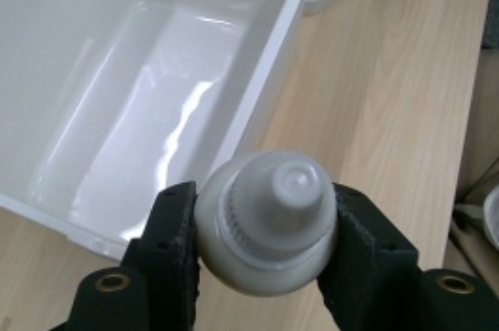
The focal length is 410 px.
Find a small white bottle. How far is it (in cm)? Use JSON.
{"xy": [268, 220], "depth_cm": 7.9}
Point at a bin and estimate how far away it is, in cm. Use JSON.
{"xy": [12, 141], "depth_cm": 30.1}
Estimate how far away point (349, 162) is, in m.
0.32
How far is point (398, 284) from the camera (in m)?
0.07
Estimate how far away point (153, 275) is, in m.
0.07
